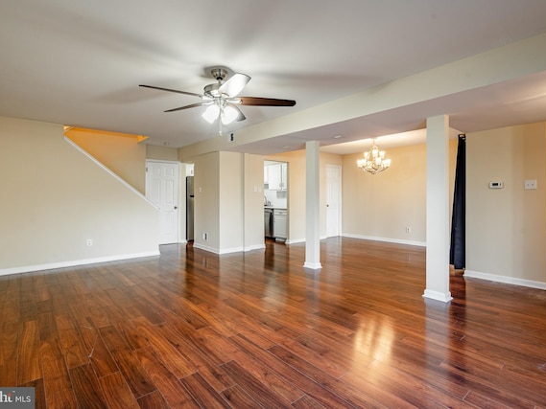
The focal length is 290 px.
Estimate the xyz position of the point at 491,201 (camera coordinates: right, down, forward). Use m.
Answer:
(3.28, -0.04, 4.30)

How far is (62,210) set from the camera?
503cm

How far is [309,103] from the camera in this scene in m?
3.86

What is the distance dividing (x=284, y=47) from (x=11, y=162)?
187 inches

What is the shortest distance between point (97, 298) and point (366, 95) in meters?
4.01

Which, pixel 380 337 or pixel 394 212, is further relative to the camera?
pixel 394 212

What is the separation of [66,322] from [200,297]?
1313 mm

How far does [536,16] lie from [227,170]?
5109 mm

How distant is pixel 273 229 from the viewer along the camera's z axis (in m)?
8.01

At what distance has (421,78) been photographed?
288 cm

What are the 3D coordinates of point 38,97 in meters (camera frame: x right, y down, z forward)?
(-2.91, -1.34, 3.63)

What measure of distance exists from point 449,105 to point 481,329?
2.23 m

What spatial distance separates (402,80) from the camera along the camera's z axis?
3.02 m

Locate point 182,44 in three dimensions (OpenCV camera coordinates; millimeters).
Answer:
(-739, -1316, 2380)

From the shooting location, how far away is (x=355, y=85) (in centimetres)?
324

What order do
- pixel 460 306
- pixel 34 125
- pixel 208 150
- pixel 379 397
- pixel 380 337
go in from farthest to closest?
pixel 208 150 > pixel 34 125 > pixel 460 306 > pixel 380 337 > pixel 379 397

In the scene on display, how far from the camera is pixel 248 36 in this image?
7.46ft

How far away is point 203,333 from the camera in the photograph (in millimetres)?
2576

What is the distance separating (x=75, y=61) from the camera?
2698mm

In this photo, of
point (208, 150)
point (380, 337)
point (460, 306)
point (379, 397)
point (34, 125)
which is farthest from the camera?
point (208, 150)

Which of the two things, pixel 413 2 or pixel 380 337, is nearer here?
pixel 413 2

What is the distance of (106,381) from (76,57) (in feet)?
8.80

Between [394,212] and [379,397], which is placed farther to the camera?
[394,212]
